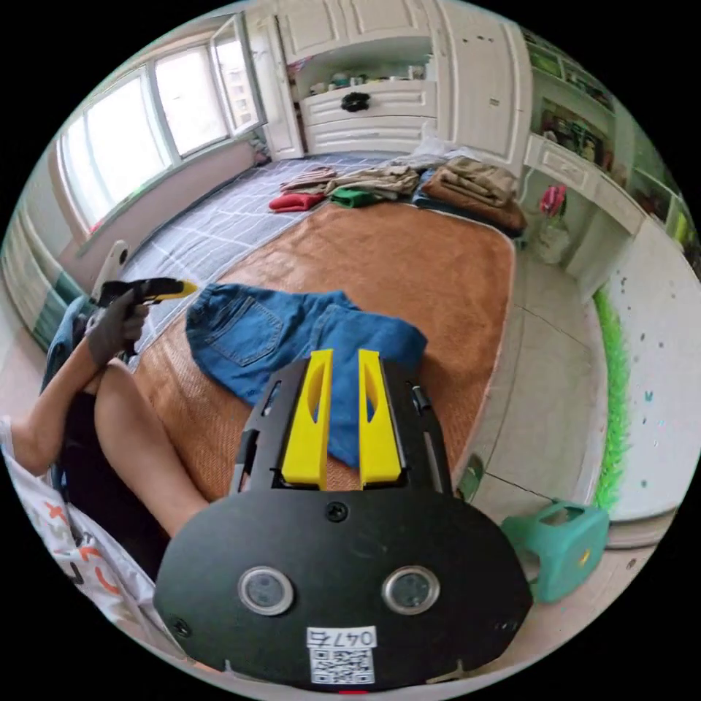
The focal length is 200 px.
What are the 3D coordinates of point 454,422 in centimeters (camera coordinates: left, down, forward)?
(-13.9, 9.2, 24.8)

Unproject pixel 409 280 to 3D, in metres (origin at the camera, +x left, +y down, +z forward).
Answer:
(-0.118, -0.153, 0.398)

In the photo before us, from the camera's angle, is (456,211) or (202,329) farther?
(456,211)

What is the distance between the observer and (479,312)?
340 millimetres

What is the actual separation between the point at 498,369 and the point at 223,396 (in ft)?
1.50

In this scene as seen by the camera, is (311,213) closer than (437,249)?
No

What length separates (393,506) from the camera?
0.04 metres

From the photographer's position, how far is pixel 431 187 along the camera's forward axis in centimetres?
49.0

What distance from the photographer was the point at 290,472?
0.06 meters

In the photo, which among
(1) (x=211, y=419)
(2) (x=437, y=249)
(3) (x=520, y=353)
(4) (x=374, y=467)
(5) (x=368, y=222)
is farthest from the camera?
(3) (x=520, y=353)

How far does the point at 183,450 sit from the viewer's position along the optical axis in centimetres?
25.1

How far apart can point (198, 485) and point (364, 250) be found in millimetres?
590

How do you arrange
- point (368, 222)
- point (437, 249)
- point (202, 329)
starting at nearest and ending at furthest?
point (202, 329)
point (437, 249)
point (368, 222)

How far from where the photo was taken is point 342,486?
0.710 feet

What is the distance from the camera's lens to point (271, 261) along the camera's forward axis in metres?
0.50

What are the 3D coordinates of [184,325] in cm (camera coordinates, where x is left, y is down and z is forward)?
(42.0, -7.2, 40.6)

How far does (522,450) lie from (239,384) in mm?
1022

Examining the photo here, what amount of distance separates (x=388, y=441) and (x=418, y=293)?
1.182ft

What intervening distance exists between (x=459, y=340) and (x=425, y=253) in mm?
263

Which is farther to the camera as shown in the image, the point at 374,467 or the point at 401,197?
the point at 401,197

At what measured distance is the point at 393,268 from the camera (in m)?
0.42

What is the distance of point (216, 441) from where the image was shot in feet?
0.84

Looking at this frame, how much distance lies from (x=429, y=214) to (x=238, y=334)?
2.202 feet
